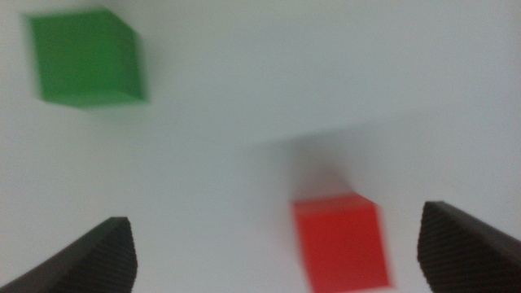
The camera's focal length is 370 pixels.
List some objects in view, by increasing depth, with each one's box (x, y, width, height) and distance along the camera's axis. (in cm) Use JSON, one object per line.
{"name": "green cube", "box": [29, 10, 116, 97], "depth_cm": 20.7}
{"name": "red cube", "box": [293, 193, 98, 100], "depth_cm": 20.8}

